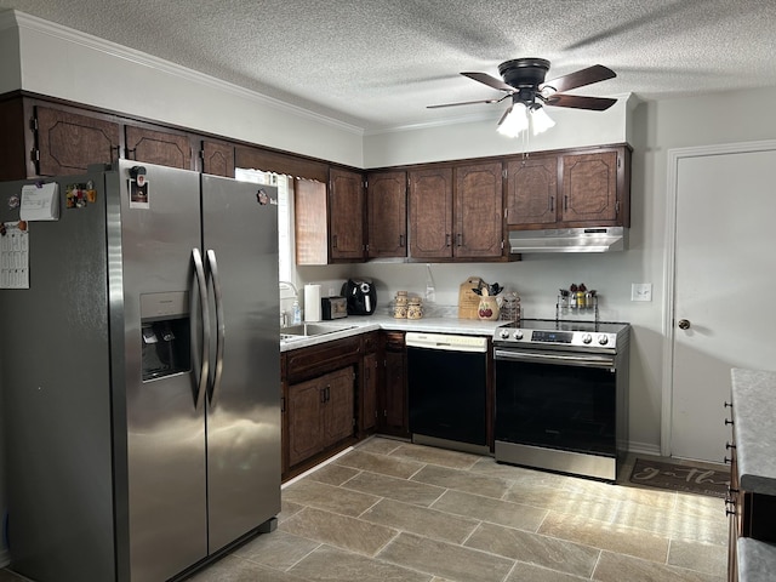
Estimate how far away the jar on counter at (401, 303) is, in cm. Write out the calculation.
Opposite edges: (401, 290), (400, 319)
Real span ~ 23.2 cm
Span in the image = sqrt((401 - 400)**2 + (319 - 290)**2) = 29 px
Focal length ~ 590 px
Distance from the camera = focal length * real span / span in the image = 590 * 23.2 / 29 = 472.0 cm
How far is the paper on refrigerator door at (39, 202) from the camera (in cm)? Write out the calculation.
Opposite edges: (38, 183), (38, 221)
Real span ~ 15.8 cm
Span in the image = 221 - 183 = 38 px
Distance from the camera = focal length * real span / span in the image = 590 * 15.8 / 38 = 245.3 cm
